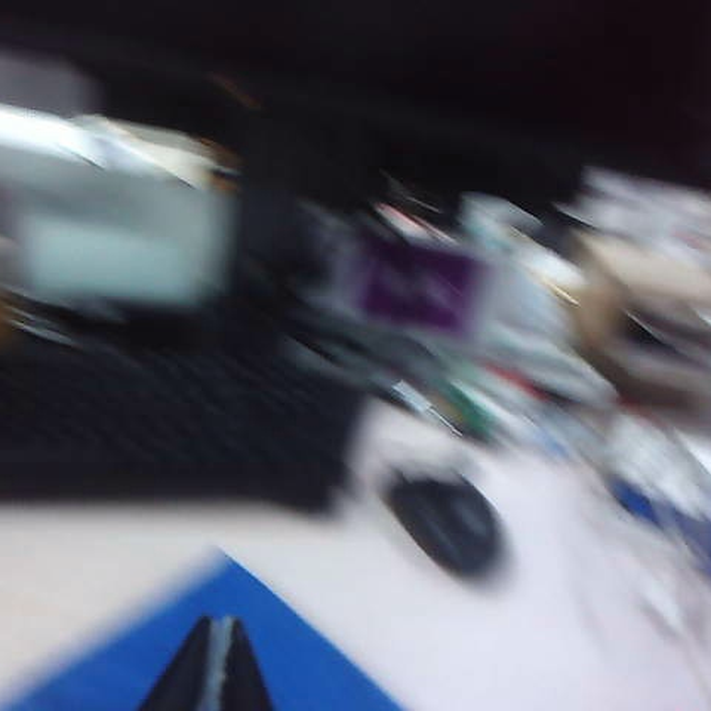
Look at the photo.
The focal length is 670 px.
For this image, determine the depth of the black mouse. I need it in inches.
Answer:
18.0 inches
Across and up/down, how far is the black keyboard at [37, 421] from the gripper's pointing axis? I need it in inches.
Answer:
left by 6.5 inches; down by 7.3 inches
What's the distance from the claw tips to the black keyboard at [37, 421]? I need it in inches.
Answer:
15.9 inches
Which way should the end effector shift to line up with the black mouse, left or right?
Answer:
right
